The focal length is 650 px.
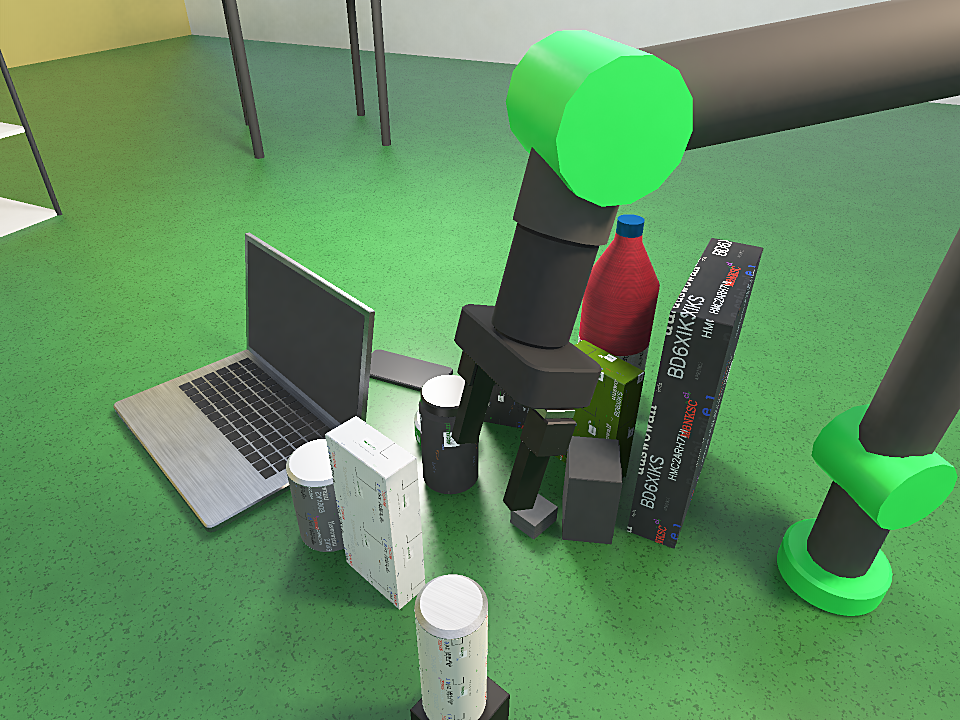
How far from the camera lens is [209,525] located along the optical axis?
0.748m

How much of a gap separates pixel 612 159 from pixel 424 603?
324mm

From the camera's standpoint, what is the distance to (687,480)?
68.0 cm

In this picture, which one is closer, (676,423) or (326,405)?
(676,423)

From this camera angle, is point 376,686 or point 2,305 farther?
point 2,305

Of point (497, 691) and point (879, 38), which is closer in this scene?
point (879, 38)

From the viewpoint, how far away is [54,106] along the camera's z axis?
2391 millimetres

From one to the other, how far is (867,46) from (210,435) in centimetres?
82.2

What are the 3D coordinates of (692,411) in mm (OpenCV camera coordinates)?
(207, 50, 634)

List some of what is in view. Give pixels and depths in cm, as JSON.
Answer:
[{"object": "phone", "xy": [404, 369], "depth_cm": 101.2}, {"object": "box", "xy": [691, 386], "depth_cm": 62.1}]

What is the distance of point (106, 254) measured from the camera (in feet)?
4.474

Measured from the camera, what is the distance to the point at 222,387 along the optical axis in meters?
0.963

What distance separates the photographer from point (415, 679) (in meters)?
0.611

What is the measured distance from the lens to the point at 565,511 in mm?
721

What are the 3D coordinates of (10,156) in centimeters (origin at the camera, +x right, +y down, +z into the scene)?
(-137.3, -59.5, 190.3)

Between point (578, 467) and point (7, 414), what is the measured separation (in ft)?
2.670

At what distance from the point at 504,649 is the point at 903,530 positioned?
0.496m

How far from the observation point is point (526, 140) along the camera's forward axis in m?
0.394
